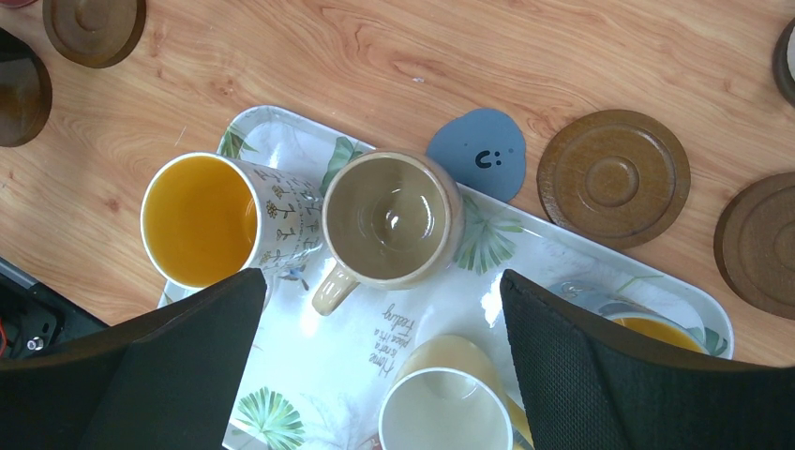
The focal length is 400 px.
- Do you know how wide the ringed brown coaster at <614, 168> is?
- 10.9 cm wide.
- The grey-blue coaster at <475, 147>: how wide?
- About 7.8 cm, judging by the image.
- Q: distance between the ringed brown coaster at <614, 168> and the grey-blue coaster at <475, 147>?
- Just about 10.9 cm.
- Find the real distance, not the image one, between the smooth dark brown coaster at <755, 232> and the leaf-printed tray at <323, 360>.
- About 36.0 cm, straight-line.
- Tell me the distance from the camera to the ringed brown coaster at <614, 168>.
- Maybe 31.5 cm.
